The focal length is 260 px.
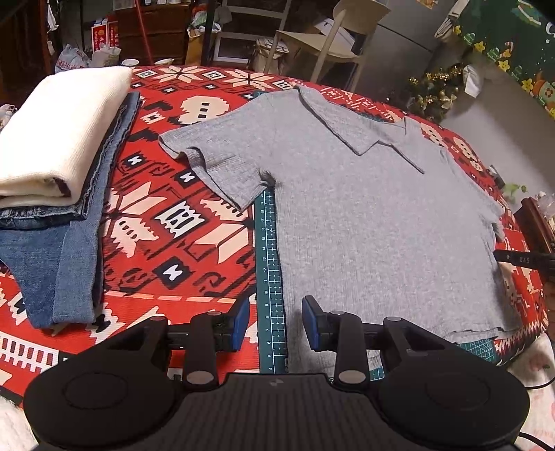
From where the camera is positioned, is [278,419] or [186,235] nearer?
[278,419]

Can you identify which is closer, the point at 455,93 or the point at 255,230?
the point at 255,230

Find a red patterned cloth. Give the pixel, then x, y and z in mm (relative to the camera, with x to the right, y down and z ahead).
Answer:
(167, 222), at (-98, -17, 216)

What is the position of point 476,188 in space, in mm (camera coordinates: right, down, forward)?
(396, -107, 394)

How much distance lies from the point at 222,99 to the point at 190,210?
0.728ft

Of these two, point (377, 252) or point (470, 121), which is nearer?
point (377, 252)

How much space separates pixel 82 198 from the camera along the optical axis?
172 millimetres

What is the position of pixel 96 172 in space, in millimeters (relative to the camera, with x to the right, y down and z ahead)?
(-171, -66, 195)

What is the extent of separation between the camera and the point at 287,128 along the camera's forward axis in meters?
0.324

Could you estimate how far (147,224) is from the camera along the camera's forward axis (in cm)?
21.0

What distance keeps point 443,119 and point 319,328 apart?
1.854 m

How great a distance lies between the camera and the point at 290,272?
0.214 meters

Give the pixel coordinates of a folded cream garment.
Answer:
[59,132]

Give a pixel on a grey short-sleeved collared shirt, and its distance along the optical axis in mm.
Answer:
[364,222], 269 mm

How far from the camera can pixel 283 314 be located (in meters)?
0.197

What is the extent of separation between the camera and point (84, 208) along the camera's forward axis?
0.176m

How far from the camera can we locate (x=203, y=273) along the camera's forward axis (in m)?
0.201

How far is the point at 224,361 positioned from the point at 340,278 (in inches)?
4.80

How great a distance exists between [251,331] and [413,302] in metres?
0.163

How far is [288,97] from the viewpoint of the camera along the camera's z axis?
36.9 centimetres
